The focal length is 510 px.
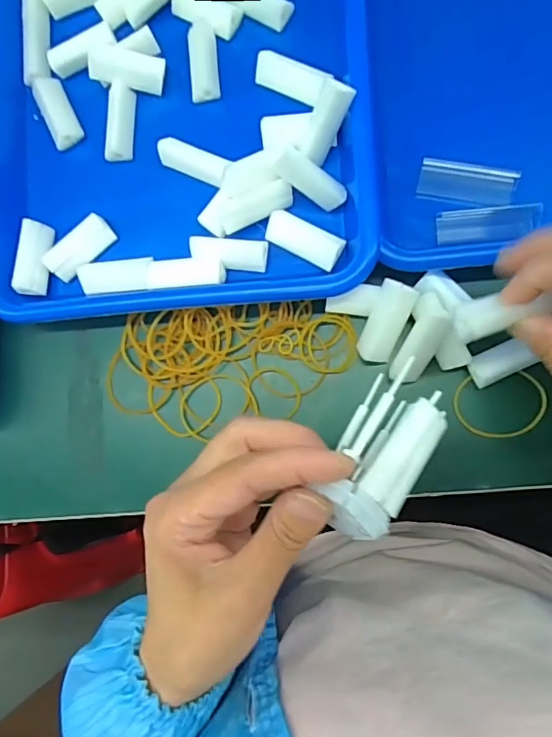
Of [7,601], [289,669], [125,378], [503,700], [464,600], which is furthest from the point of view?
[7,601]

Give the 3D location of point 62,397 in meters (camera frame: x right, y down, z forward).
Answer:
(-0.139, 0.019, 0.329)

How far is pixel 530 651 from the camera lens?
0.762 ft

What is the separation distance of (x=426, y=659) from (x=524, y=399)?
149mm

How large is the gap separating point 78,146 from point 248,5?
143 millimetres

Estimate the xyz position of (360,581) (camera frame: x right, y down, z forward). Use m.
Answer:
(0.054, 0.136, 0.324)

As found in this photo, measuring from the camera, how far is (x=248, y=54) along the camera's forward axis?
1.072ft

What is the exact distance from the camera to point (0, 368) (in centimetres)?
33.8

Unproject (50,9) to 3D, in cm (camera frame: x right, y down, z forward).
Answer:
(-15.3, -24.4, 34.5)

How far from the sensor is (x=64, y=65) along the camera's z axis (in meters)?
0.34

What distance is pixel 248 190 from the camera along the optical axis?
293mm

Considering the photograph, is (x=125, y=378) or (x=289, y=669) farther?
(x=125, y=378)

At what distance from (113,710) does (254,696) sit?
0.207 feet

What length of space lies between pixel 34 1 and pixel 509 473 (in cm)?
42.7

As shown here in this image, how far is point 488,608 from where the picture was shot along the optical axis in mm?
271

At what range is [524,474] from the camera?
0.29 metres

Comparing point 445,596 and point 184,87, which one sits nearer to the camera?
point 445,596

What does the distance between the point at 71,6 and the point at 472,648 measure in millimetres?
466

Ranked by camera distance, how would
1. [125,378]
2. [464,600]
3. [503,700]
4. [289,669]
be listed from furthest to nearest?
1. [125,378]
2. [464,600]
3. [289,669]
4. [503,700]

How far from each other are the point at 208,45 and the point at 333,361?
0.714ft

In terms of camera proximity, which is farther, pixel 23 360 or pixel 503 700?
pixel 23 360

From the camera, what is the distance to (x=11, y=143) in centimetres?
33.8

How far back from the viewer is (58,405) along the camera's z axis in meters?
0.33
